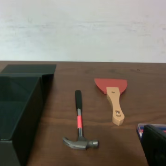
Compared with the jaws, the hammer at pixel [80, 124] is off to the right.
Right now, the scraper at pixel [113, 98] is 0.296 metres from the gripper tips.
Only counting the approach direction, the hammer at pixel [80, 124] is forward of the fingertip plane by 0.176 metres.
